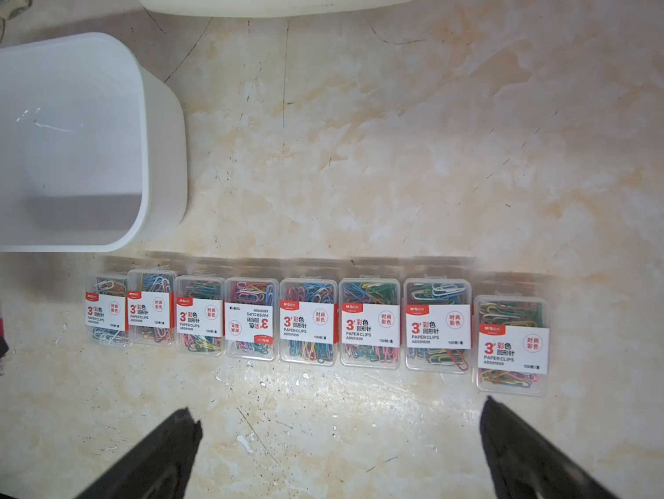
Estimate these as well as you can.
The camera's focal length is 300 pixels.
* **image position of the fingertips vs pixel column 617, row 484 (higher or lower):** Higher
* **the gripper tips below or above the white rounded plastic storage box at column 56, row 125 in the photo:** Below
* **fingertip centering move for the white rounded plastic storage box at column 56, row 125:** Left 12.4 inches and up 2.4 inches
